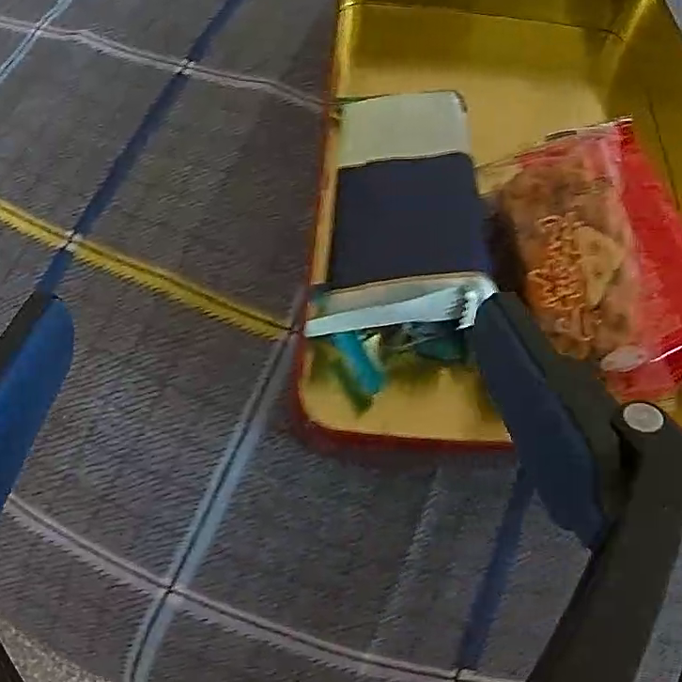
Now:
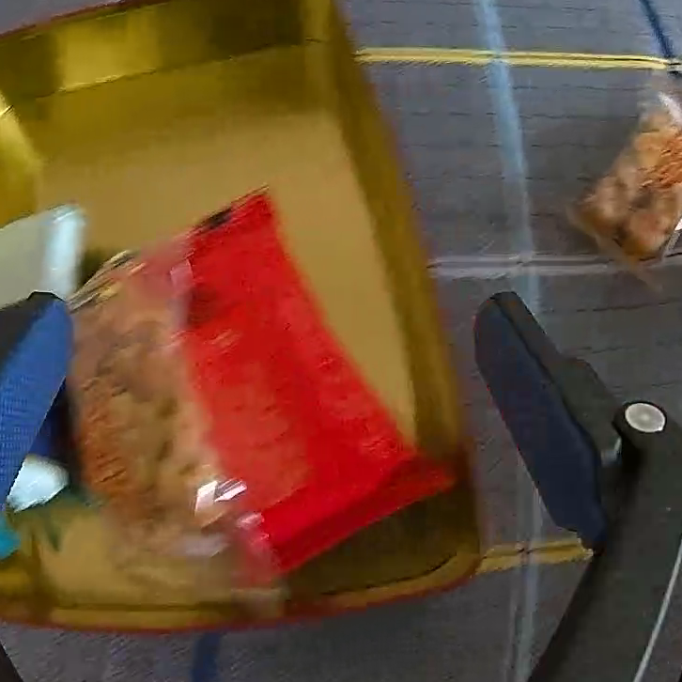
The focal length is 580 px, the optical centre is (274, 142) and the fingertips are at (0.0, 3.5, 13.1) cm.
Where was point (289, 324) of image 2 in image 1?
[665, 218]
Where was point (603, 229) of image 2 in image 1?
out of view
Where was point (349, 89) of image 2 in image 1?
[665, 76]
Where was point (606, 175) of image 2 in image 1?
out of view
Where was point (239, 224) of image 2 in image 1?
[619, 141]
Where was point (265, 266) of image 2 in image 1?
[640, 175]
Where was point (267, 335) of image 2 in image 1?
[648, 222]
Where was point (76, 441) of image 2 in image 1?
[528, 267]
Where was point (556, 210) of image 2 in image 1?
out of view
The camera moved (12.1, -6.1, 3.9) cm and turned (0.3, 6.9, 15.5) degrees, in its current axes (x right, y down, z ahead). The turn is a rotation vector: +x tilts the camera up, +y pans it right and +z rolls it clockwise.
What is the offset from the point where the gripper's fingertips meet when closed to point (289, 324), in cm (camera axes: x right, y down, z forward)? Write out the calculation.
Same point in image 1: (665, 218)
Lens distortion: too large to triangulate
Estimated depth ≈ 15.9 cm
Right of the camera ≈ 0.4 cm
Down from the camera ≈ 5.2 cm
From the fingertips = (right, down, depth) − fingertips = (0.4, 5.2, 15.9) − (0.0, 3.5, 13.1) = (0.4, 1.7, 2.8) cm
Between the fingers? no
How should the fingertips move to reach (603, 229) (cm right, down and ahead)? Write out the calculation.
Same point in image 1: out of view, so can't triangulate
Estimated depth ≈ 19.7 cm
Right of the camera ≈ 12.8 cm
Down from the camera ≈ 3.4 cm
From the fingertips = (right, down, depth) − fingertips = (12.8, 3.4, 19.7) − (0.0, 3.5, 13.1) = (12.8, -0.1, 6.6) cm
Between the fingers? no
